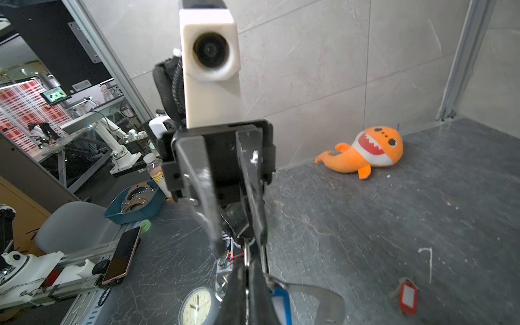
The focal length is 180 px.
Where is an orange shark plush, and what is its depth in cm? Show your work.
Position in the image: (376, 148)
Edges: (354, 142), (370, 173)
Size in pixels = √((370 − 354)² + (173 − 142)²) = 35 px
Physical size ≈ 9.7 cm
Distance = focal length × physical size ÷ size in pixels = 180 × 9.7 ÷ 35 = 49.9 cm
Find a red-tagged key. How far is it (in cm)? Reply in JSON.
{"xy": [409, 290], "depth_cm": 32.6}
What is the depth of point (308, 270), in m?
0.40
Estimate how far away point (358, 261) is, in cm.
38.6
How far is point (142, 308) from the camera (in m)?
0.46
